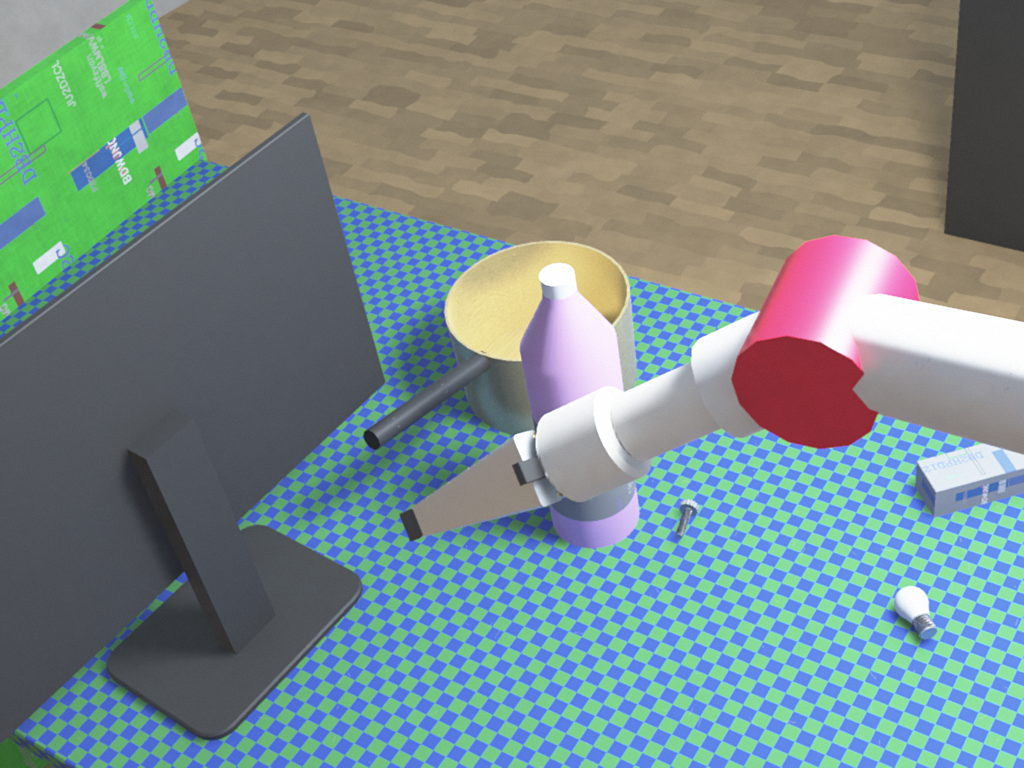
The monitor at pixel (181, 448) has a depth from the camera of 121 cm.
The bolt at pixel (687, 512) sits 140 cm from the camera.
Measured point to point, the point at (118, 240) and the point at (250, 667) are 80 cm apart.
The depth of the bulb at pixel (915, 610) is 126 cm.
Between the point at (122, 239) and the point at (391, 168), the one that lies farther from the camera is the point at (391, 168).
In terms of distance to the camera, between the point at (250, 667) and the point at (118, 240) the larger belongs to the point at (118, 240).
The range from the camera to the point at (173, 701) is 133 cm.
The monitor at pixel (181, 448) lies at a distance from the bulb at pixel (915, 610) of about 66 cm.
